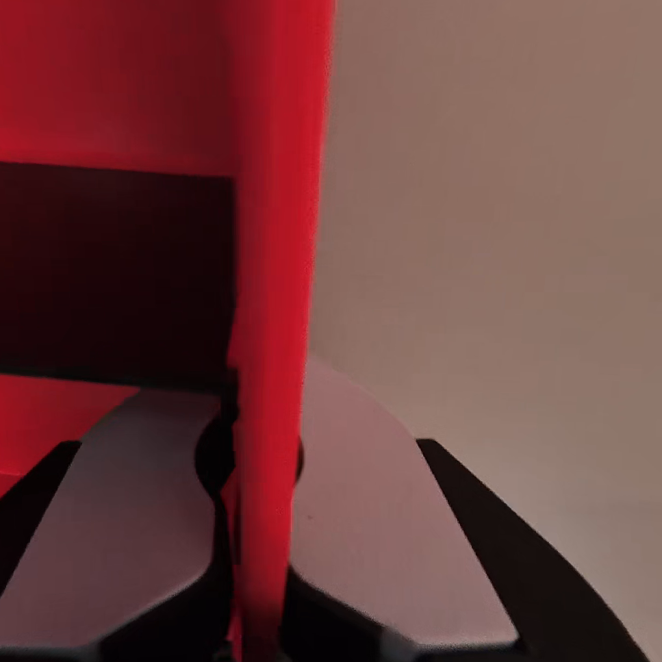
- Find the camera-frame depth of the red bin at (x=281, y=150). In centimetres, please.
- Approximately 4.8 centimetres.
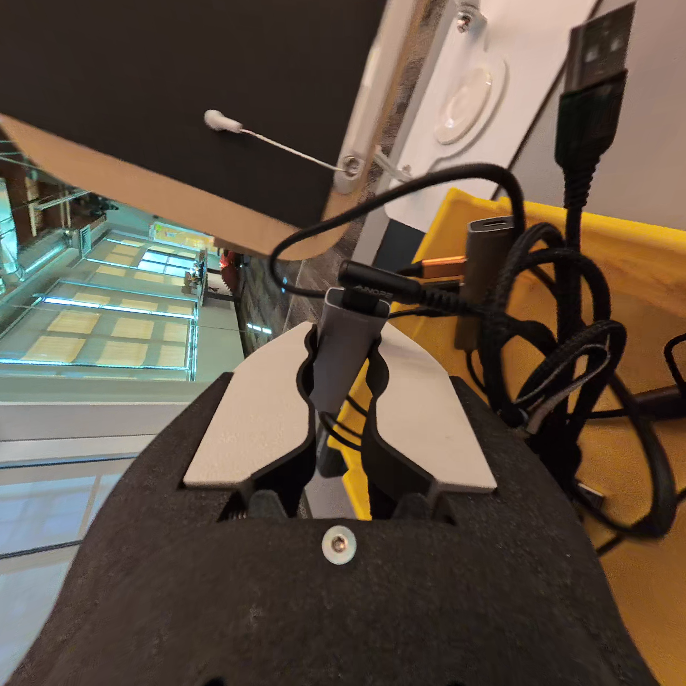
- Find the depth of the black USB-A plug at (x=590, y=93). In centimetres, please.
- Approximately 7.3 centimetres.
